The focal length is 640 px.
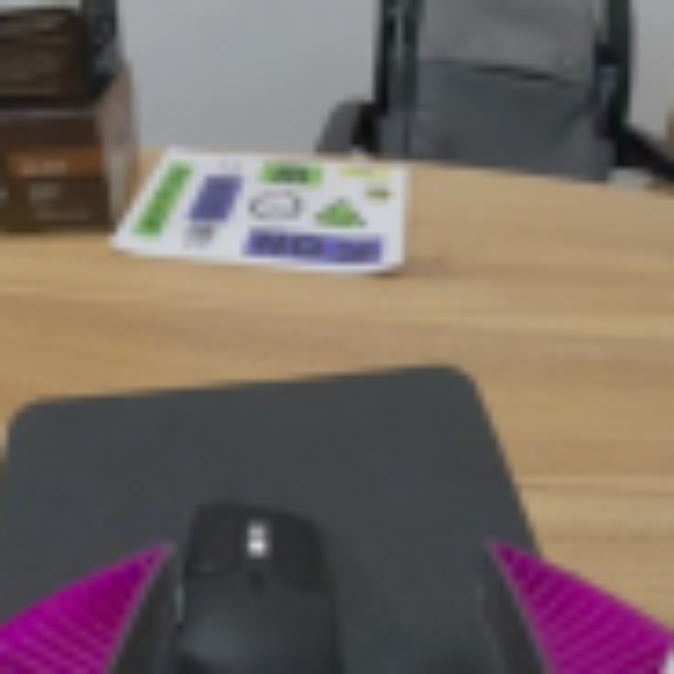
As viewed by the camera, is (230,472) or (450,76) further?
(450,76)

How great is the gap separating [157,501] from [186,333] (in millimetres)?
117

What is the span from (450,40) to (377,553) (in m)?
0.72

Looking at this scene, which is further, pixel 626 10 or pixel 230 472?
pixel 626 10

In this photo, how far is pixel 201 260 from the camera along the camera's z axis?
422mm

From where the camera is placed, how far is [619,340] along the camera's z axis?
387 millimetres

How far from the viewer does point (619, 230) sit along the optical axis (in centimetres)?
47.8

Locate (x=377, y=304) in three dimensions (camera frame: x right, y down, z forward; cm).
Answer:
(2.5, -2.1, 40.0)

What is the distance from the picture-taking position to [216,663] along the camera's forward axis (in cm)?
19.5

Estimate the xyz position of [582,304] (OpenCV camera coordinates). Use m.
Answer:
(0.166, -0.022, 0.412)

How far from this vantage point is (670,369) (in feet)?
1.22

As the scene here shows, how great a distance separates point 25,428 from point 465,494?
9.02 inches

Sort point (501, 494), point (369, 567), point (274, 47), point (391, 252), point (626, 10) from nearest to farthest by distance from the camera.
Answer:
1. point (369, 567)
2. point (501, 494)
3. point (391, 252)
4. point (626, 10)
5. point (274, 47)

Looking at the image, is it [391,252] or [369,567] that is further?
[391,252]

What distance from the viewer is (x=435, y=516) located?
295mm

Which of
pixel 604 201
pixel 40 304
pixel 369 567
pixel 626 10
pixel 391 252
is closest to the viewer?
pixel 369 567

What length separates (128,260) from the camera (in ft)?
1.37

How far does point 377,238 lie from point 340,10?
1243 mm

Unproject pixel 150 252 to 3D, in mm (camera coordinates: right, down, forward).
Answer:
(-127, -57, 423)

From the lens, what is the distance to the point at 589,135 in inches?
32.68

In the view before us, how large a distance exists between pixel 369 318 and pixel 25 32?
28.0 centimetres

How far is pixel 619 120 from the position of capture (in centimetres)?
92.6

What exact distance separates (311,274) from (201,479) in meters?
0.17
